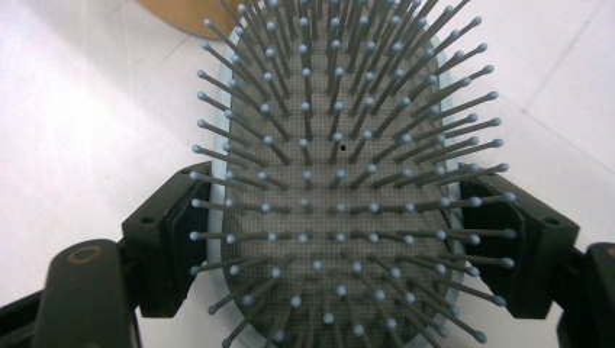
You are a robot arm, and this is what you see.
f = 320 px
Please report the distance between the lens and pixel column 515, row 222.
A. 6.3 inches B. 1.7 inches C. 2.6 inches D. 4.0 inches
C.
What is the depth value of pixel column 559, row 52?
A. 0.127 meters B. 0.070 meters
A.
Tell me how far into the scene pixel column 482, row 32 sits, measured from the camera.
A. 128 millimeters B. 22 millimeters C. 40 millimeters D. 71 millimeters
A.
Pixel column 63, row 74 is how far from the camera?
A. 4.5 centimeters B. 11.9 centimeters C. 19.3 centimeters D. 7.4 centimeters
B.
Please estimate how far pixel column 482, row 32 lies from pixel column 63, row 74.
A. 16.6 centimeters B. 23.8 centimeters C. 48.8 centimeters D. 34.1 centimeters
A.
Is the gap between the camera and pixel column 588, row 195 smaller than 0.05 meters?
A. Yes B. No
B.
